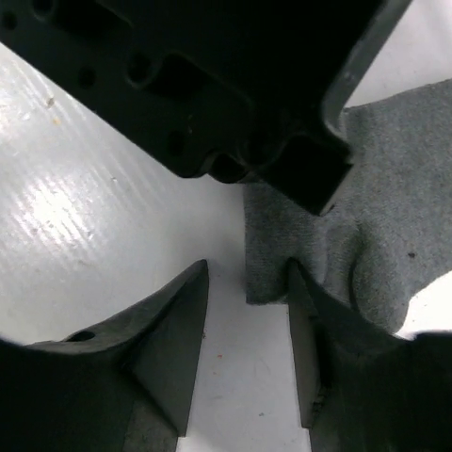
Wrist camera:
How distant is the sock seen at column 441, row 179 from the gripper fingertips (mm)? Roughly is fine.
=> approximately 95 millimeters
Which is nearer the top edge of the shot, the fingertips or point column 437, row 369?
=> the fingertips
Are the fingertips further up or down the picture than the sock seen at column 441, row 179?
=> down
